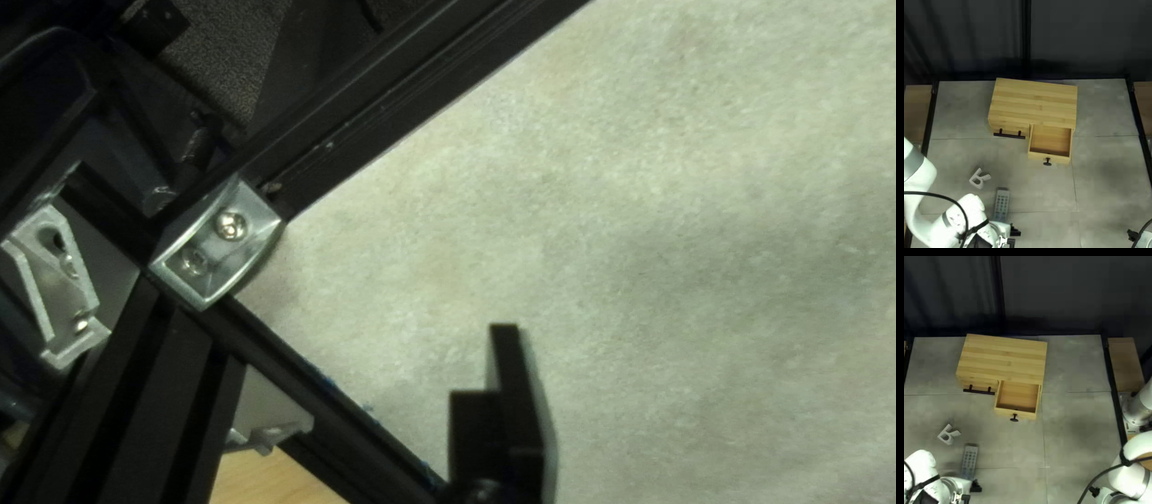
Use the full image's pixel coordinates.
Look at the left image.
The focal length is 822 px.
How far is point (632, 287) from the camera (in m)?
0.246
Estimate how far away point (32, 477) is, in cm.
16.4
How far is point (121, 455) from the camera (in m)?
0.181
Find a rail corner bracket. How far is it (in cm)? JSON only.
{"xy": [220, 243], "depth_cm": 22.7}
